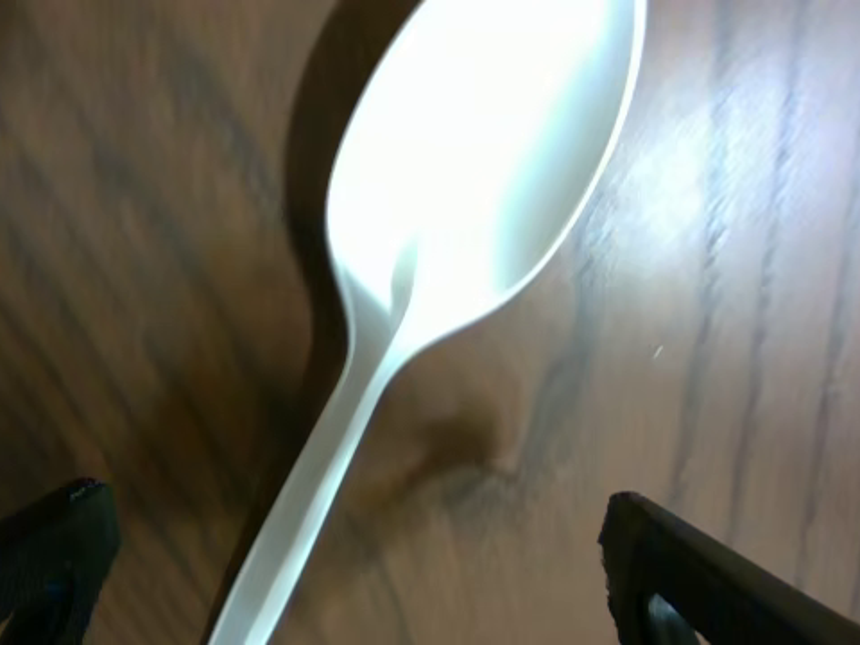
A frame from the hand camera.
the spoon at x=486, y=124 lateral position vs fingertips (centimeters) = 2.0 right
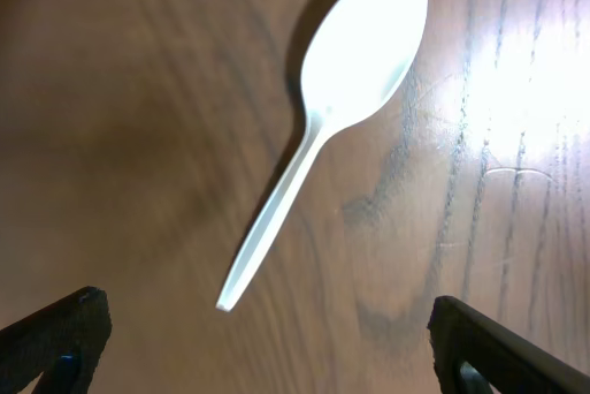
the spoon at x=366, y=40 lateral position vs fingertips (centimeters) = 3.7 right
